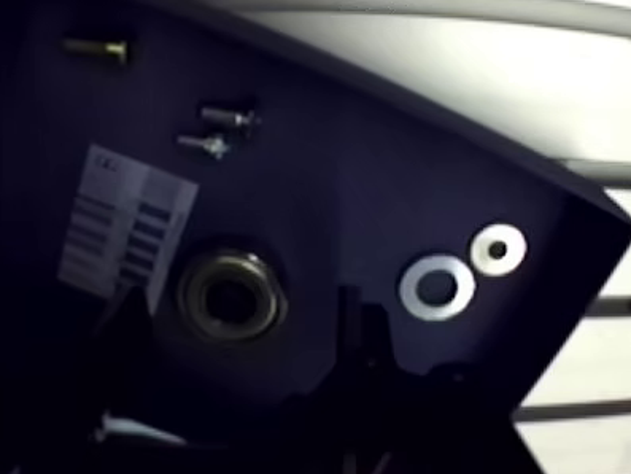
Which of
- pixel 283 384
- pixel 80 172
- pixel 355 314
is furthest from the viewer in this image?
pixel 283 384

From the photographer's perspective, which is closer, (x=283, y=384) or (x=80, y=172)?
(x=80, y=172)

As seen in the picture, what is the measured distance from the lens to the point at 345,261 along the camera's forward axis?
0.188 metres

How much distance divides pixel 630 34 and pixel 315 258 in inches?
4.85

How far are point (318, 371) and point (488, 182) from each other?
86 millimetres

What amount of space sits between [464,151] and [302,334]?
0.257 feet

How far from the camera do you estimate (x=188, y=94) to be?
0.546 feet

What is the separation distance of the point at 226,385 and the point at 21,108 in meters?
0.115

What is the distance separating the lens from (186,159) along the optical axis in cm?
17.5

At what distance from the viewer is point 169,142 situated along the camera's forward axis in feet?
0.566

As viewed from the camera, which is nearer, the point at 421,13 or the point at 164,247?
the point at 421,13

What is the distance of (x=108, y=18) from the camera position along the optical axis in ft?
0.515

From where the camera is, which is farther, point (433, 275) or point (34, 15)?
point (433, 275)

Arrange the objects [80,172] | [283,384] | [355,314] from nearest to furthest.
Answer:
[355,314] < [80,172] < [283,384]

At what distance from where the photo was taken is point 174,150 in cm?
17.3

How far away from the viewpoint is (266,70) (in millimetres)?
163

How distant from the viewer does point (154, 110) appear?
0.553ft

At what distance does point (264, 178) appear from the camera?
0.177m

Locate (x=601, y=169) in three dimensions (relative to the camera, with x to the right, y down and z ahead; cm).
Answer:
(9.4, -2.3, 18.5)

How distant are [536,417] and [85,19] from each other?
21.7cm

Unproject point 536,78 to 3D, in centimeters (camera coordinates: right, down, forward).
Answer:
(6.5, -4.7, 16.7)

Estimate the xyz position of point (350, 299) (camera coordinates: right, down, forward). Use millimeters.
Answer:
(9, 17, 162)

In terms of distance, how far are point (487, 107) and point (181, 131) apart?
0.089 meters
